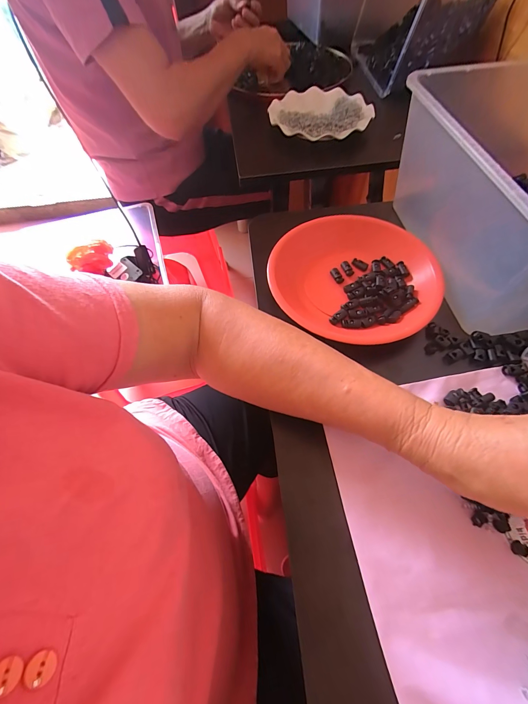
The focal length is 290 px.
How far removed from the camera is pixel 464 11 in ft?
1.780

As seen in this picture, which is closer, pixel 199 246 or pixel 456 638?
pixel 456 638

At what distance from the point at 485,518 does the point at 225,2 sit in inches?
39.28

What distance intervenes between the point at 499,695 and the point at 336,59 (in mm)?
1016

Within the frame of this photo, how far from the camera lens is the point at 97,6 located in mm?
414

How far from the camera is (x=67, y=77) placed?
519 mm

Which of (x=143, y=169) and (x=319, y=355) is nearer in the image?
(x=319, y=355)

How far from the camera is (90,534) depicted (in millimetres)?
160

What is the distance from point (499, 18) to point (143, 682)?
0.979m

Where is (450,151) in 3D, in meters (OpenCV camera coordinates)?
(0.214, -0.230, 0.335)

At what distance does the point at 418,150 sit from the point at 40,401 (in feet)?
1.569

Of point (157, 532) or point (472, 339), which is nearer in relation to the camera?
point (157, 532)

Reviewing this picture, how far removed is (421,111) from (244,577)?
1.917ft

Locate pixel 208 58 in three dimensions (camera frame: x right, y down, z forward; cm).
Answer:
(-9.9, -53.0, 52.6)

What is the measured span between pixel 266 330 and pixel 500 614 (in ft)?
0.876

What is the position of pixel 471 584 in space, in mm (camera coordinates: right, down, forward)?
(152, 171, 214)

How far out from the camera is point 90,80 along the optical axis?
1.673 ft

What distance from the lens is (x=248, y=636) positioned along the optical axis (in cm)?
30.6

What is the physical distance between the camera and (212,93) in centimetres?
52.9

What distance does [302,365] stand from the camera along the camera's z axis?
9.26 inches

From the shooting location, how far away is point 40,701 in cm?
12.7

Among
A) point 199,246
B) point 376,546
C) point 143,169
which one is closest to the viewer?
point 376,546

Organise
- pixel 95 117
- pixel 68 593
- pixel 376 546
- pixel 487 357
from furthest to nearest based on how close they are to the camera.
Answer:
1. pixel 95 117
2. pixel 487 357
3. pixel 376 546
4. pixel 68 593
